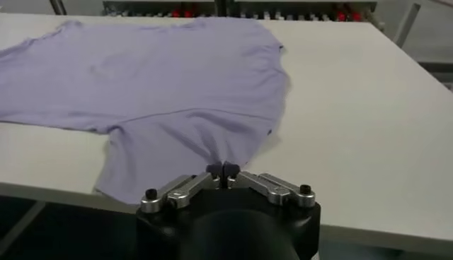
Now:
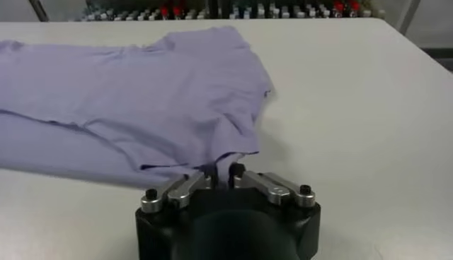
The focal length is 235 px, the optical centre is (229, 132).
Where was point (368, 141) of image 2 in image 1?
[334, 115]
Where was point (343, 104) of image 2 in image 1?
[320, 89]
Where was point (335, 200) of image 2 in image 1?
[299, 152]
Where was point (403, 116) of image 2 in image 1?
[367, 100]
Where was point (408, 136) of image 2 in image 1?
[367, 113]
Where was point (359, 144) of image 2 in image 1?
[326, 117]
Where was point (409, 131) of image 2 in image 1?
[370, 110]
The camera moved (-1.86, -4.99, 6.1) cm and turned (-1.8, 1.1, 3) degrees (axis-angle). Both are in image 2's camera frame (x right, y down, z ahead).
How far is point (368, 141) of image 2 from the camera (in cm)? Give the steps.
In image 1: (334, 115)
Lens distortion: small
With the camera's turn undone = (334, 115) rotated by (1.8, -1.1, -3) degrees = (328, 102)
Parallax in x = 328 - 368 = -40 px
Pixels from centre = 328 - 229 = 99 px
Depth = (focal length × move right - pixels from centre × move ahead) / parallax = (235 × (-1.86) - 99 × 6.1) / (-40) = (-437.1 - 603.9) / (-40) = -1041 / (-40) = 26.0 cm
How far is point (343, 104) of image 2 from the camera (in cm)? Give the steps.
In image 1: (320, 89)
Lens distortion: small
With the camera's turn undone = (320, 89) rotated by (1.8, -1.1, -3) degrees = (313, 77)
Parallax in x = 313 - 343 = -30 px
Pixels from centre = 313 - 229 = 84 px
Depth = (focal length × move right - pixels from centre × move ahead) / parallax = (235 × (-1.86) - 84 × 6.1) / (-30) = (-437.1 - 512.4) / (-30) = -949.5 / (-30) = 31.6 cm
